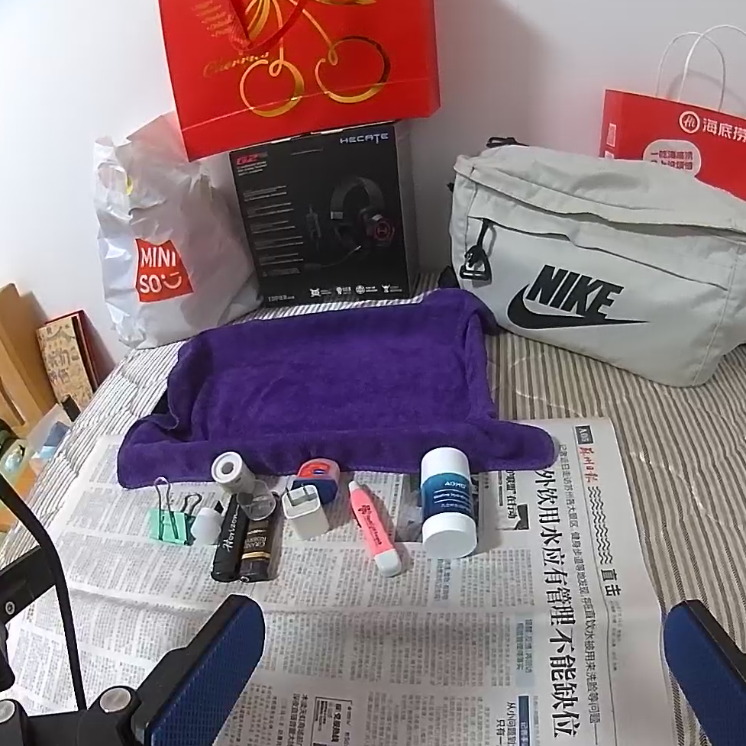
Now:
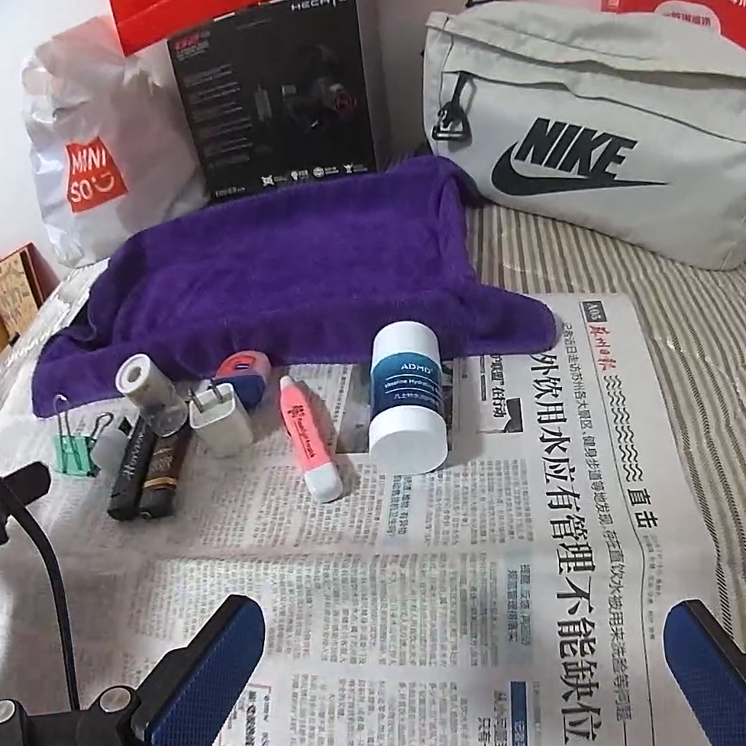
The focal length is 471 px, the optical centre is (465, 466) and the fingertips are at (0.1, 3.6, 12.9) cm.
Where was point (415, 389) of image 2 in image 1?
[455, 500]
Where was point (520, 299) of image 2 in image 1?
[528, 429]
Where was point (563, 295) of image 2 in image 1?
[561, 421]
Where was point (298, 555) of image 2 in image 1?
[373, 612]
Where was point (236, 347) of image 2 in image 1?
[312, 455]
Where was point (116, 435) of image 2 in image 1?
[211, 514]
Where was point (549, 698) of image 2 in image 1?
[544, 707]
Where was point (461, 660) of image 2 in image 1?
[485, 682]
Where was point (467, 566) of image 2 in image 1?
[490, 621]
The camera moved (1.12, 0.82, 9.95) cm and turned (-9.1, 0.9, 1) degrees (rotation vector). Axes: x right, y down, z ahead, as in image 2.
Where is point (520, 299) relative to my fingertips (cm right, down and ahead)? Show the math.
Match in image 1: (528, 429)
Lens distortion: too large to triangulate
Estimated depth ≈ 25.0 cm
Right of the camera ≈ 3.1 cm
Down from the camera ≈ -9.3 cm
Offset = (right, down, depth) - fingertips = (3.1, -9.3, 25.0) - (0.1, 3.6, 12.9) = (3.0, -12.9, 12.1) cm
Between the fingers? no
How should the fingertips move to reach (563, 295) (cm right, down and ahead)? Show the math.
Match in image 1: (561, 421)
Lens distortion: too large to triangulate
Estimated depth ≈ 28.9 cm
Right of the camera ≈ 6.4 cm
Down from the camera ≈ -11.2 cm
Offset = (right, down, depth) - fingertips = (6.4, -11.2, 28.9) - (0.1, 3.6, 12.9) = (6.3, -14.8, 16.0) cm
Between the fingers? no
